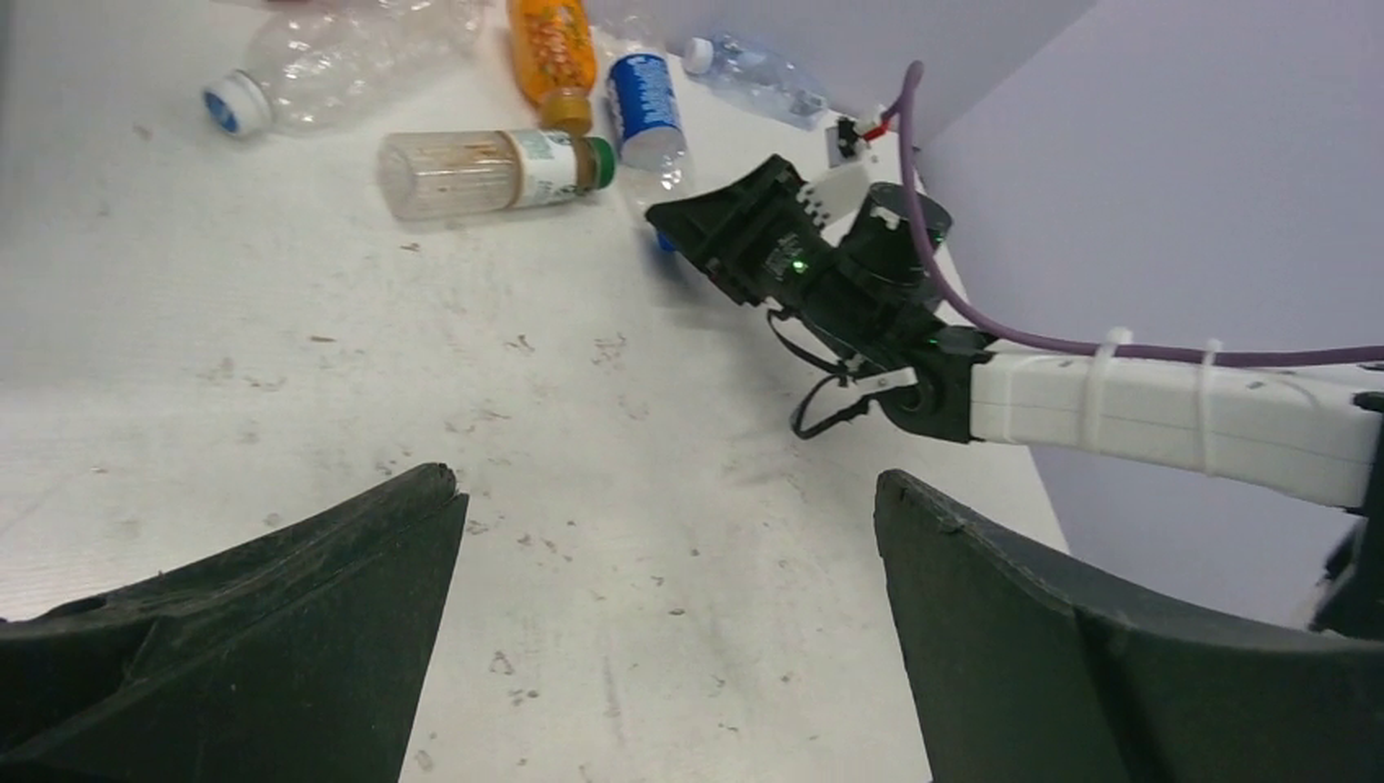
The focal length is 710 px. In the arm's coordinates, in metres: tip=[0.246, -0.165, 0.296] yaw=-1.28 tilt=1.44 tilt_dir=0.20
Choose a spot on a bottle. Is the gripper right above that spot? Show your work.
Bottle: at (469, 172)
Where the gripper would land: (373, 670)
Gap right in the picture ≈ -0.019 m, ignoring height (the point only appears right of the landing spot because of the viewpoint)
Gap up in the picture ≈ 0.298 m
Picture right, in the arm's axes = (cos(yaw), sin(yaw)) = (cos(-1.28), sin(-1.28)) = (0.287, -0.958)
Picture up, in the arm's axes = (-sin(yaw), cos(yaw)) = (0.958, 0.287)
Move = gap right * picture right + gap up * picture up = -0.019 * (0.287, -0.958) + 0.298 * (0.958, 0.287) = (0.280, 0.104) m
Goal = tip + move = (0.246, -0.165) + (0.280, 0.104) = (0.526, -0.061) m
Distance to move = sqrt(0.280^2 + 0.104^2) = 0.299 m
Lined up (within 0.02 m)? 0.299 >= 0.02, so no
